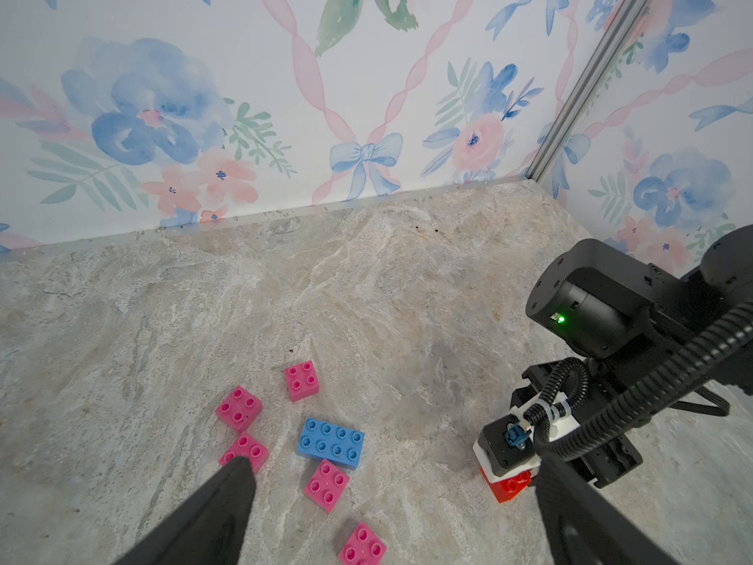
**Should the hand be moved left or right to match up with the blue brick at (331, 442)?**
Left.

**How far forward until the jaws are level with the blue brick at (331, 442)? Measure in cm.**
~16.1 cm.

